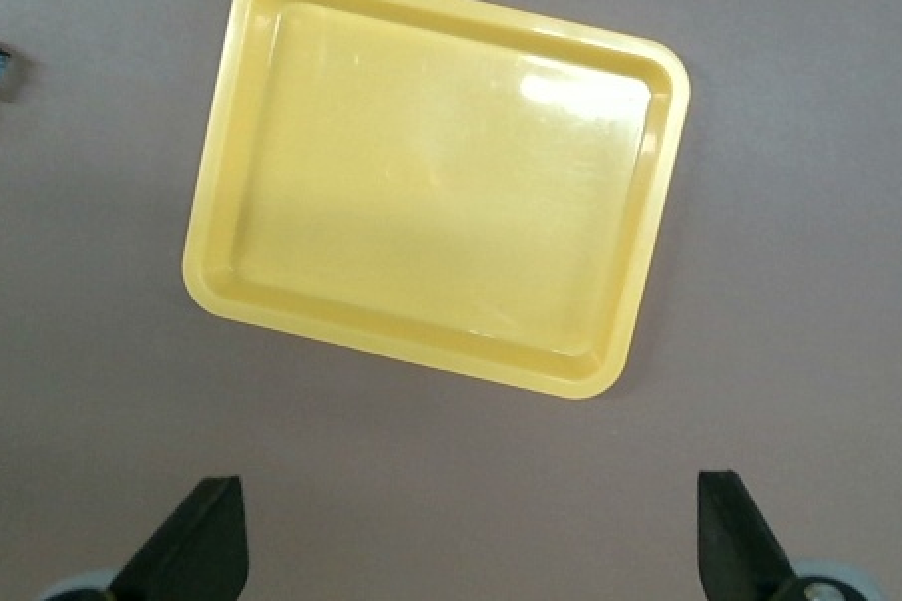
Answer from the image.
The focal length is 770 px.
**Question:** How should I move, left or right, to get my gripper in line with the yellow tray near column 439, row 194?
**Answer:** left

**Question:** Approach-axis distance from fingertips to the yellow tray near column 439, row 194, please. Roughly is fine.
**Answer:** approximately 42 centimeters

